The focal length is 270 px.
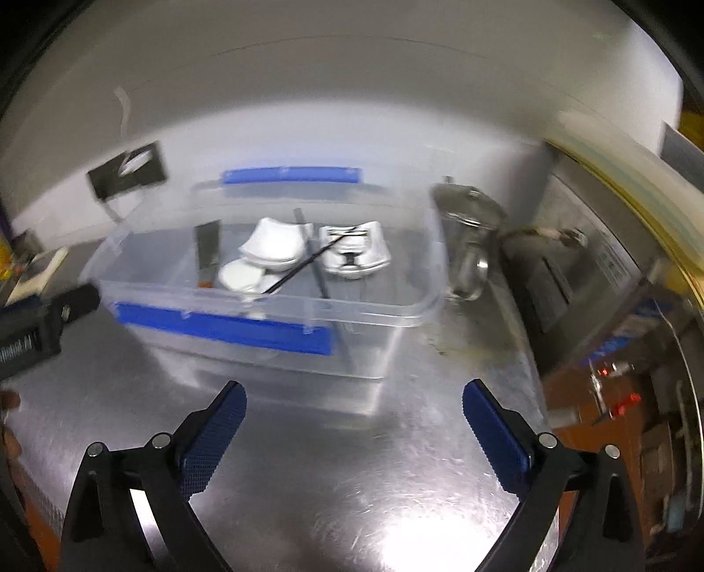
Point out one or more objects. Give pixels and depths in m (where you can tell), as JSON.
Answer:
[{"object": "scraper", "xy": [207, 253], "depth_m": 0.388}, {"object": "bin", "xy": [374, 310], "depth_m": 0.187}, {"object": "steel appliance", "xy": [555, 282]}, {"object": "metal pitcher", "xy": [469, 247]}]

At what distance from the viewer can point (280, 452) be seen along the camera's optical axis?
22.1cm

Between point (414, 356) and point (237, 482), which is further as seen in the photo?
point (414, 356)

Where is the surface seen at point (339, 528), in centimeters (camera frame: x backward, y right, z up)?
(-17.5, -0.8, -19.7)

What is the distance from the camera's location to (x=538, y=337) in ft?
1.014

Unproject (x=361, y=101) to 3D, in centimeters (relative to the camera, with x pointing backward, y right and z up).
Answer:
(-32.3, 1.8, 30.0)

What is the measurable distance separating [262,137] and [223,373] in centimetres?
36.1

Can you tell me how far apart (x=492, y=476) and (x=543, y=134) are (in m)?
0.512

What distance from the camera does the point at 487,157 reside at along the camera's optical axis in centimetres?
36.6

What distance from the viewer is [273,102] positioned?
32.2cm

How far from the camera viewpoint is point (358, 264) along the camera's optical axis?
1.121 feet

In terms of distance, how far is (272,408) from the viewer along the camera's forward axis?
249mm

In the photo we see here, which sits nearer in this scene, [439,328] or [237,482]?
[237,482]

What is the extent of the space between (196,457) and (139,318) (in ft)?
0.707

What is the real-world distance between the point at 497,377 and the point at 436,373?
0.077m

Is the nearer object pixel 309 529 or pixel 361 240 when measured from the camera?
pixel 309 529

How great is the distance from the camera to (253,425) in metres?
0.236

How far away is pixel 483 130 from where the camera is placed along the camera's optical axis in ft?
1.088
